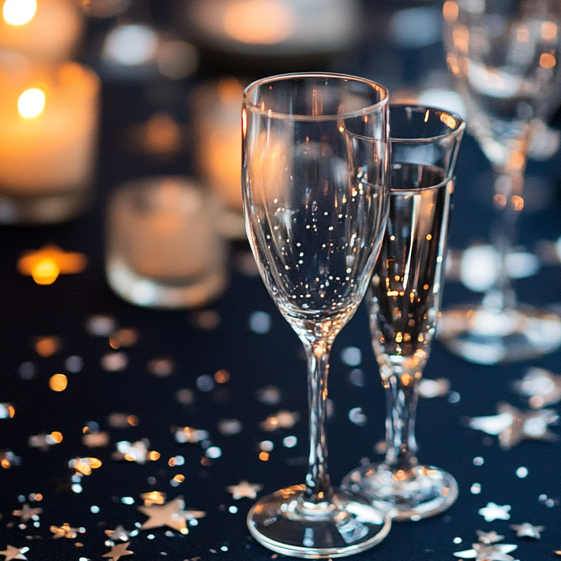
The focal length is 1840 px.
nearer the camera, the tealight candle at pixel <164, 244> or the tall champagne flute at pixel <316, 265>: the tall champagne flute
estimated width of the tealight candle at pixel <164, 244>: 6.0 centimeters
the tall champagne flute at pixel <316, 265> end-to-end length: 18.2 centimeters
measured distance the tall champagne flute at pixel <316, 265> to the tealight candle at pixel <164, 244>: 26.0 centimeters
